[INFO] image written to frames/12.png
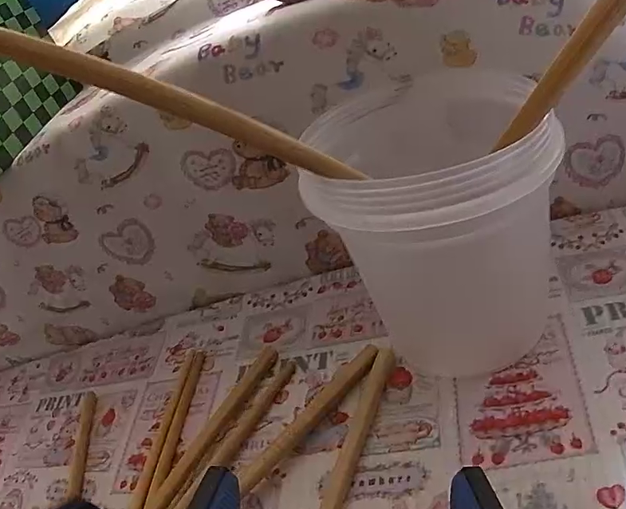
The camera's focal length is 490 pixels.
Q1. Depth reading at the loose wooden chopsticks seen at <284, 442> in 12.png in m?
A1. 0.199 m.

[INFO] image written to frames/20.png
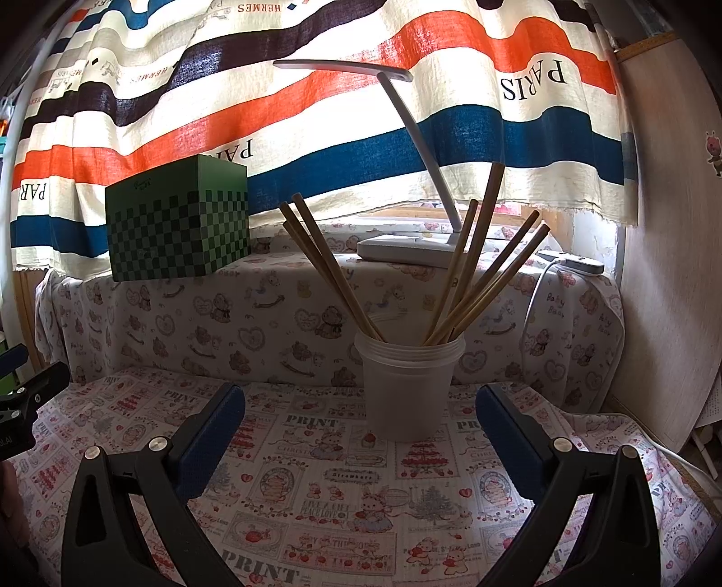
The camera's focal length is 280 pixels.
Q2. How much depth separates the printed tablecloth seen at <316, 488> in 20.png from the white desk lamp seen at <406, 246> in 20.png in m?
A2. 0.102 m.

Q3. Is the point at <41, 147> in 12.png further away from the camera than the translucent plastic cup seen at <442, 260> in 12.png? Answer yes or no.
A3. Yes.

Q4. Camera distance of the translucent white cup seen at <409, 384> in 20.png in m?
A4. 0.208 m.

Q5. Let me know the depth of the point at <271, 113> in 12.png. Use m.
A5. 0.226 m.

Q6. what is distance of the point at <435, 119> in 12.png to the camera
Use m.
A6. 0.209 m.

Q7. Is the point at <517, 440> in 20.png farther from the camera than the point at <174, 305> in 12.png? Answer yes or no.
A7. No.

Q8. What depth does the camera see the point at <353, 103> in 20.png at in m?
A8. 0.309 m.

